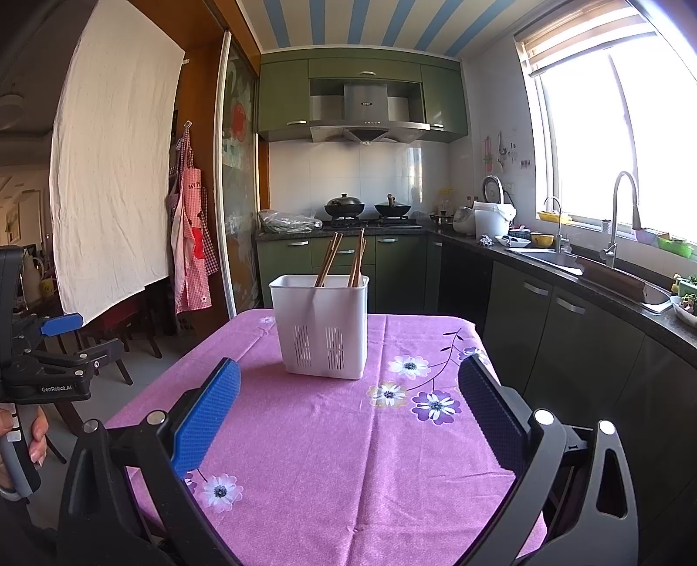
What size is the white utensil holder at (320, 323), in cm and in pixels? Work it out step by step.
Real span ≈ 13.9 cm
Edges: (276, 325), (366, 327)
Span in the image = sqrt((366 - 276)^2 + (327 - 325)^2) = 90 px
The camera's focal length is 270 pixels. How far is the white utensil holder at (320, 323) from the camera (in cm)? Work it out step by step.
Depth = focal length * real span / span in the image = 270 * 13.9 / 90 = 41.7 cm
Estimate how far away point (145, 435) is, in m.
0.053
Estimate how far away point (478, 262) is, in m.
1.213
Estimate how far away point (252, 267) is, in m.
1.875
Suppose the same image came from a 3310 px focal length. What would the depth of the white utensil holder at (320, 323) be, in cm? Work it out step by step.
Depth = focal length * real span / span in the image = 3310 * 13.9 / 90 = 511.2 cm
